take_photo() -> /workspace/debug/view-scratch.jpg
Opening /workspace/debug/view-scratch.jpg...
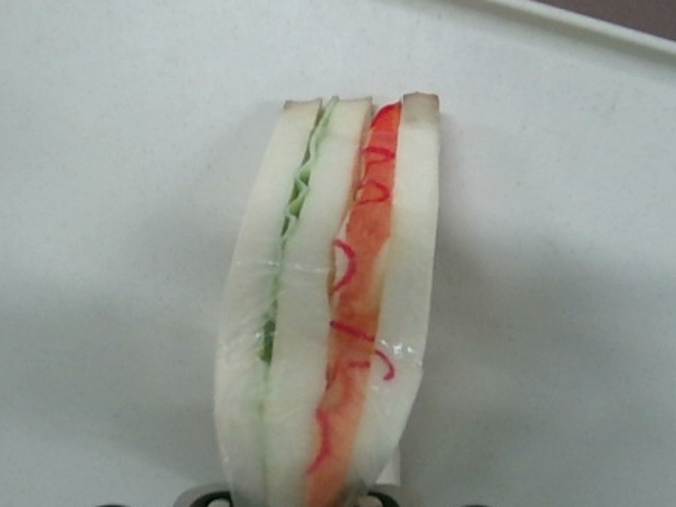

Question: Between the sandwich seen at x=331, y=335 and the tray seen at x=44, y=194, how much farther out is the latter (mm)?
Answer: Roughly 89 millimetres.

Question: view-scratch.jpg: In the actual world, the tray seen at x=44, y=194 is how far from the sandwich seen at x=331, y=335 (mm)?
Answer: Roughly 139 millimetres.

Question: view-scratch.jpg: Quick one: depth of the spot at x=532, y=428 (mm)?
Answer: Roughly 214 millimetres.

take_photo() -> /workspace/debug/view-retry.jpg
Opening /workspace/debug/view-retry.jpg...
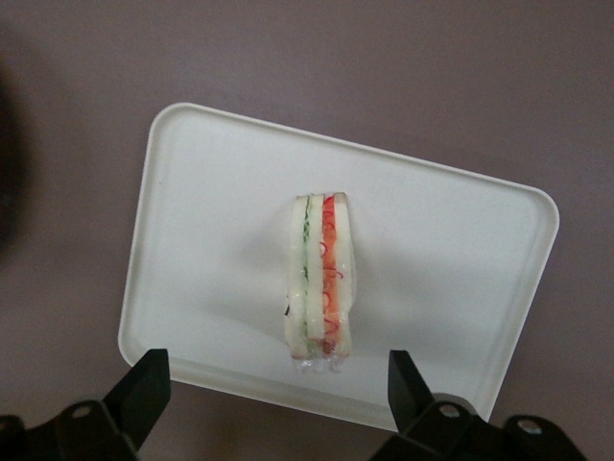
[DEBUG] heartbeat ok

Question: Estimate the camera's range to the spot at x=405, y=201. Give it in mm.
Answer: Roughly 345 millimetres.

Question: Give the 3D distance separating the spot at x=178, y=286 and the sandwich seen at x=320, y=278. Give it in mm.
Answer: Roughly 157 millimetres.

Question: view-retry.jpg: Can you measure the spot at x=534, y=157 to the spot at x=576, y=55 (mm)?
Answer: Roughly 90 millimetres.

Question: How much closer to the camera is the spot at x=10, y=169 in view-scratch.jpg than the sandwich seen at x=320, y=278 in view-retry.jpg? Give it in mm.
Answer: 80 millimetres.

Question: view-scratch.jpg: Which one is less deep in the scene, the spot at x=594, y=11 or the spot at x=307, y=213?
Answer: The spot at x=307, y=213.

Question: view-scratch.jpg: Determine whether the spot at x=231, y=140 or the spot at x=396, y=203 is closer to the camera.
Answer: The spot at x=396, y=203.

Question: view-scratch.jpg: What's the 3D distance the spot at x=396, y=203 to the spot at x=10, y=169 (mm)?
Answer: Roughly 146 millimetres.

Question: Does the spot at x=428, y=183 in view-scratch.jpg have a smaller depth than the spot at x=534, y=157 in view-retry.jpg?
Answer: Yes.

